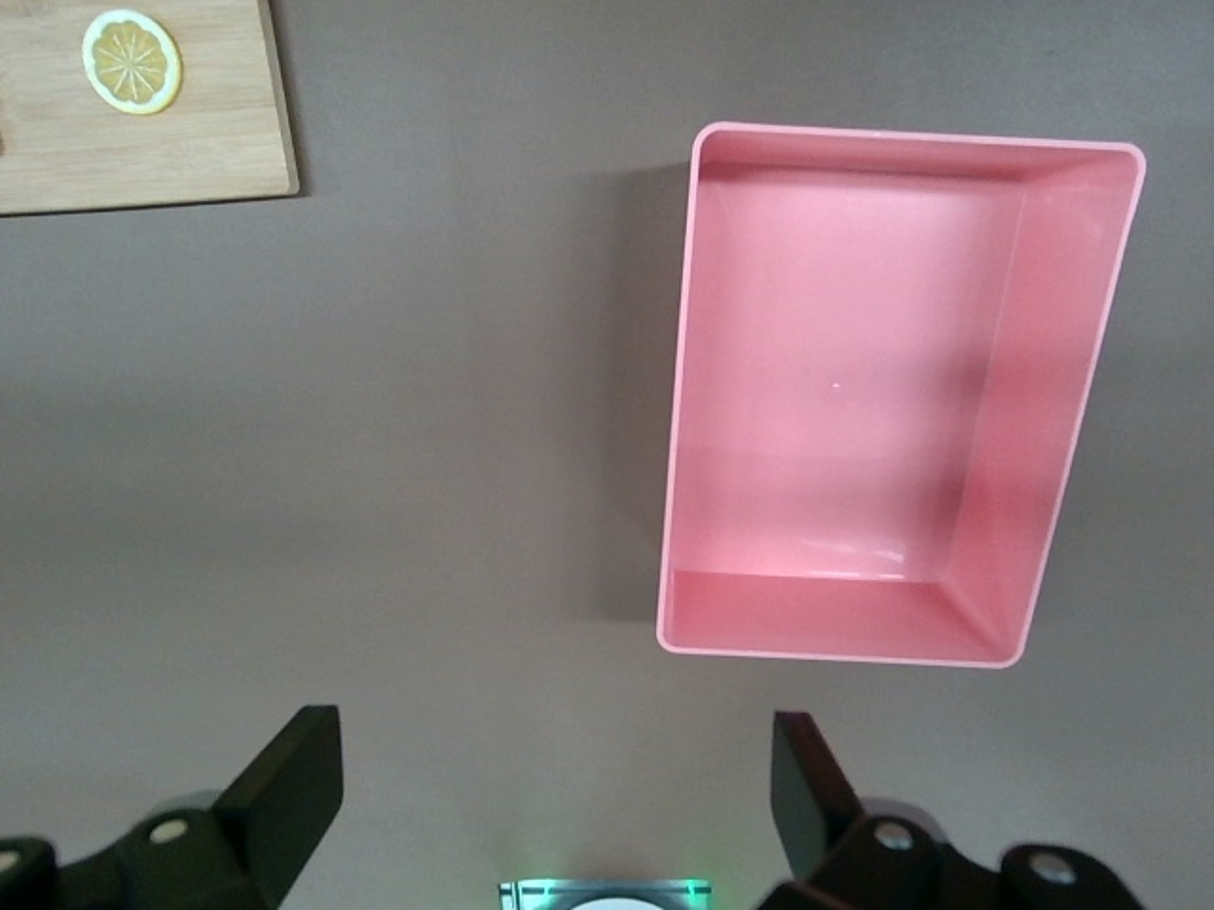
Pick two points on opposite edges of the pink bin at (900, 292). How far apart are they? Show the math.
Real span: about 25.1 cm
Edges: (675, 381), (1082, 411)
Apparent span = sqrt((1082 - 675)^2 + (411 - 381)^2) = 408 px
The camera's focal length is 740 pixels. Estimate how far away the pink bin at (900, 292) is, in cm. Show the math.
Depth = focal length * real span / apparent span = 740 * 25.1 / 408 = 45.5 cm
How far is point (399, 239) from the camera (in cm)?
49.9
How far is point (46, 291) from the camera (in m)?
0.515
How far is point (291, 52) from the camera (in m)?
0.465
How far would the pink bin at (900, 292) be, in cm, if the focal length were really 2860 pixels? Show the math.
Depth = focal length * real span / apparent span = 2860 * 25.1 / 408 = 175.9 cm
